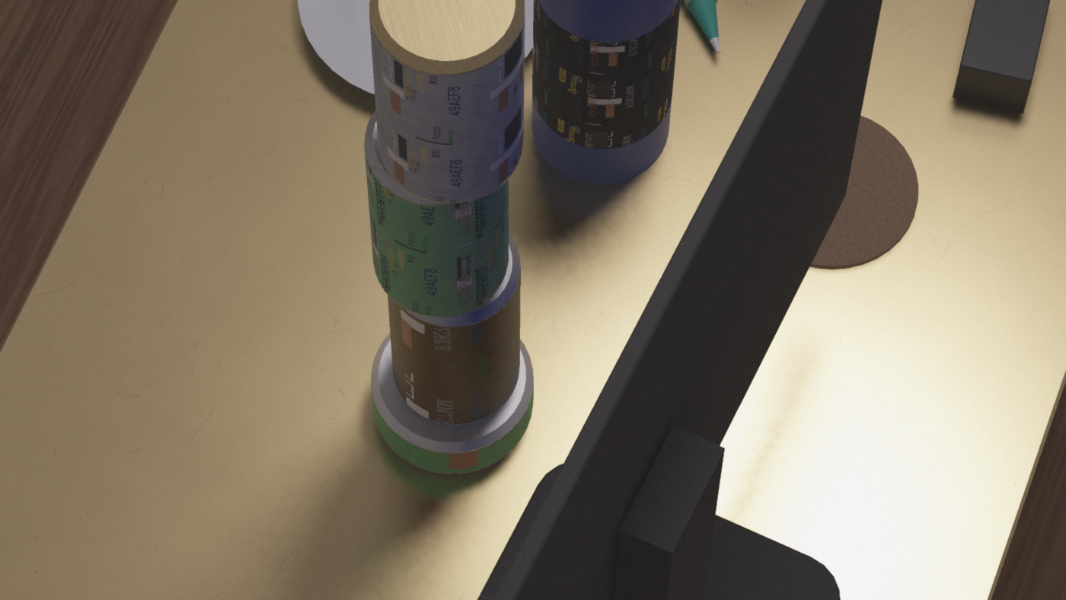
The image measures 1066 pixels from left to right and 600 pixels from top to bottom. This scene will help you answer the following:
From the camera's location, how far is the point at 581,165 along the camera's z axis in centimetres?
181.9

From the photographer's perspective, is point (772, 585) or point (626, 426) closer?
point (626, 426)

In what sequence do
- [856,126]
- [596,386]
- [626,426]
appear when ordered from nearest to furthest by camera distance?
1. [626,426]
2. [856,126]
3. [596,386]

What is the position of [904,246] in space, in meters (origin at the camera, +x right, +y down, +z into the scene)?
(0.201, -0.029, 1.820)

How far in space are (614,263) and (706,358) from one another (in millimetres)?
333

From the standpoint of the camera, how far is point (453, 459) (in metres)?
1.736

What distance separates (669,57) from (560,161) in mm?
106

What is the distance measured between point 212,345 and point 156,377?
3.4 cm

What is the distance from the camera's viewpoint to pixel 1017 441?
5.800 feet

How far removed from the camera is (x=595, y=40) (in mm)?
1701

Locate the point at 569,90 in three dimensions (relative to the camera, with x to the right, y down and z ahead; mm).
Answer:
(19, -109, 1755)

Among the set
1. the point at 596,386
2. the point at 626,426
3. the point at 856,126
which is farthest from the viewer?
the point at 596,386

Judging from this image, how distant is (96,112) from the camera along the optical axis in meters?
2.695

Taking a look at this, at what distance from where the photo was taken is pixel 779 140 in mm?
1426

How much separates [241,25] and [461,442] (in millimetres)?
302

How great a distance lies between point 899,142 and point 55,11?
1082 millimetres

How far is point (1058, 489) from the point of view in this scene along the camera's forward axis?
255.2 cm

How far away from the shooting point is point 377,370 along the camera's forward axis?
1.746 m

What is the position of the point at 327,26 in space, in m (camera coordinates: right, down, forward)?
(-0.115, -0.152, 1.865)

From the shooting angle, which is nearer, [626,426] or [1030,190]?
[626,426]

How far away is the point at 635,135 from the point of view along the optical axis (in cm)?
179.5

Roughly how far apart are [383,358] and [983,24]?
1.262ft
